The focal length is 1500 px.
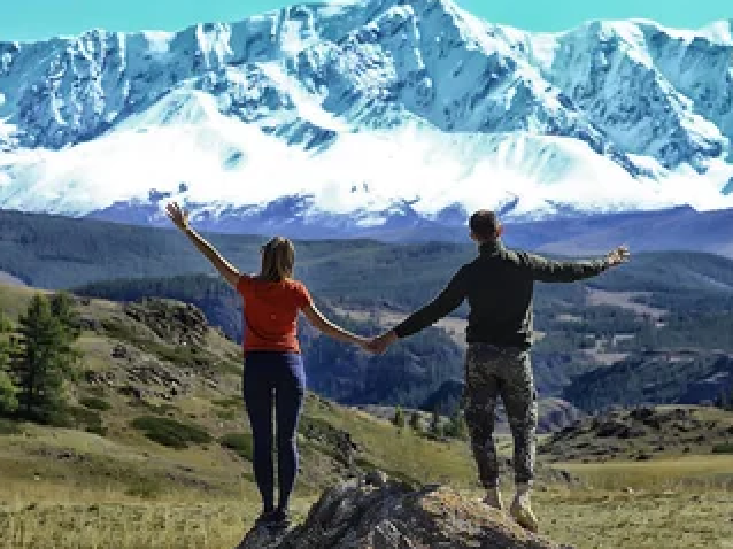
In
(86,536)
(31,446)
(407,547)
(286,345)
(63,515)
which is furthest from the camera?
(31,446)

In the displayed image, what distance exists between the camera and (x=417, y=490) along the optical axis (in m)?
16.5

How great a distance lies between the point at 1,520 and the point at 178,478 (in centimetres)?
4477

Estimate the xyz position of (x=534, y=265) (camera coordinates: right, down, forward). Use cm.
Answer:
(219, -12, 1962)

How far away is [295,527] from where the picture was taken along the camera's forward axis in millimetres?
17722

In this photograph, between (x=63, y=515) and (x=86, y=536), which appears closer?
(x=86, y=536)

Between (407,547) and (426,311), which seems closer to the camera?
(407,547)

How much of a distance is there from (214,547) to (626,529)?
9.08 m

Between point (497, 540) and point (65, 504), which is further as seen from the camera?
point (65, 504)

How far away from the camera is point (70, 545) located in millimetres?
22087

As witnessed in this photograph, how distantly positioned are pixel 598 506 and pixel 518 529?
59.3 feet

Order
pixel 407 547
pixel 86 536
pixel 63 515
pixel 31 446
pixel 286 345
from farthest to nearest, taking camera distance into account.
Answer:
pixel 31 446, pixel 63 515, pixel 86 536, pixel 286 345, pixel 407 547

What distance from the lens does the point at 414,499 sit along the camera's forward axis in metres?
16.2

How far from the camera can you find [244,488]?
7294cm

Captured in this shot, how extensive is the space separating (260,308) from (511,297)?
10.6 ft

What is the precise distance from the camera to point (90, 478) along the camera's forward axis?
65302mm

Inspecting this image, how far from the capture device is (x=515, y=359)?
63.4 ft

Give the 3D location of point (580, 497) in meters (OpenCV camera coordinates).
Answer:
(5.30, 5.53, 37.22)

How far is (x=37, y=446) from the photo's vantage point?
230 feet

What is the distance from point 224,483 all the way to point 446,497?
5802 centimetres

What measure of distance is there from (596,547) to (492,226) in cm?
620

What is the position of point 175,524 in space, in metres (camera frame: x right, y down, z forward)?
(-3.30, 4.33, 26.08)

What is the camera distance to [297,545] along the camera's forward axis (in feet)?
55.2
